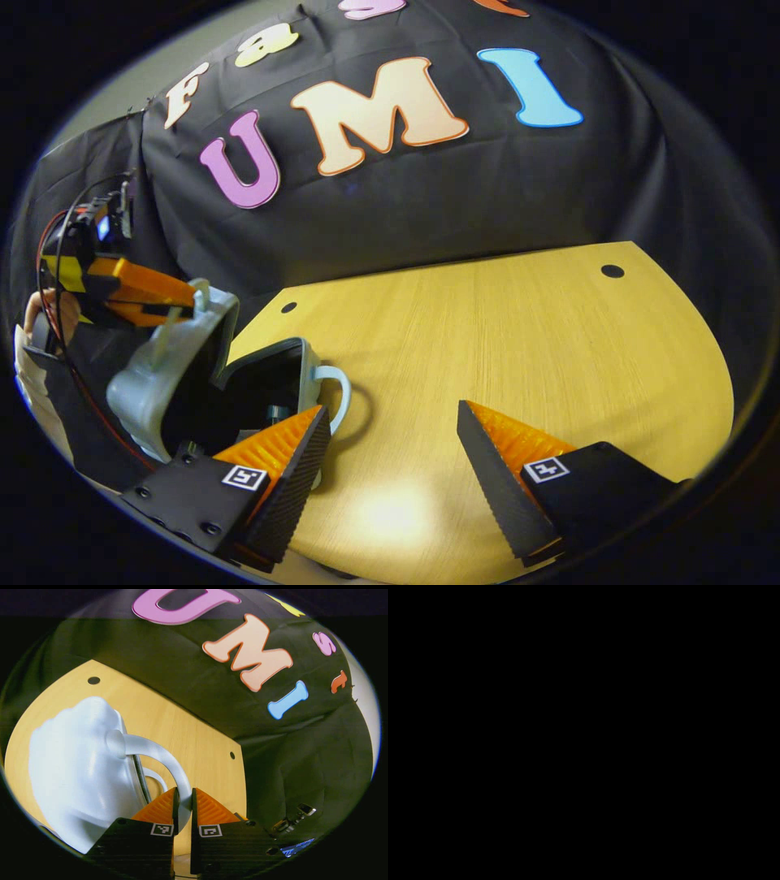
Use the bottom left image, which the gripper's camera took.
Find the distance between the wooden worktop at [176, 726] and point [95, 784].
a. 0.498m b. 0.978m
a
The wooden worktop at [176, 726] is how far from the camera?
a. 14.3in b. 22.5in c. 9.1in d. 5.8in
b
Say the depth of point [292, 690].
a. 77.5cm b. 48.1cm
b
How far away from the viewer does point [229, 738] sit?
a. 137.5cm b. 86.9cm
b
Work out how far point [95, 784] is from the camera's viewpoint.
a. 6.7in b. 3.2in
b
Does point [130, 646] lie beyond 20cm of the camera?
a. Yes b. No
a
